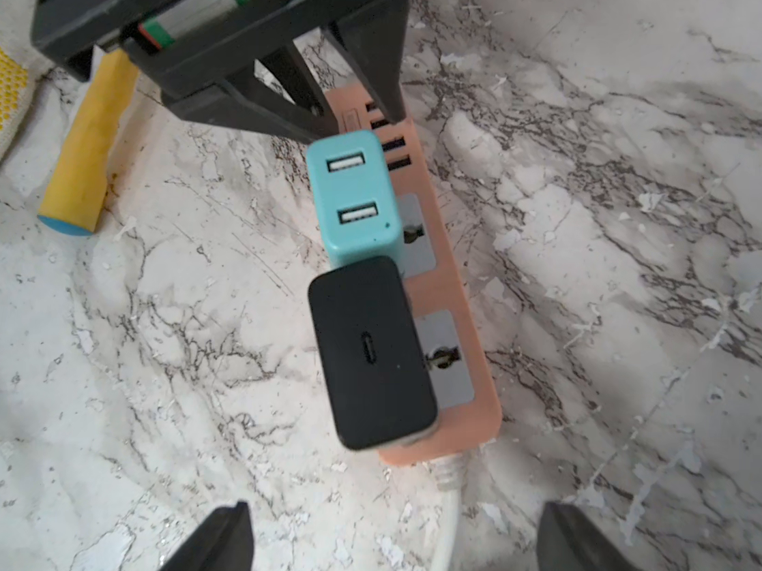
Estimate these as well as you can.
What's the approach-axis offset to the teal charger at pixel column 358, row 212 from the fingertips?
7.5 centimeters.
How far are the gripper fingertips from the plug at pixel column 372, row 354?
4.5 centimeters.
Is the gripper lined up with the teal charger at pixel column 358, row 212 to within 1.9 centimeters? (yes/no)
No.
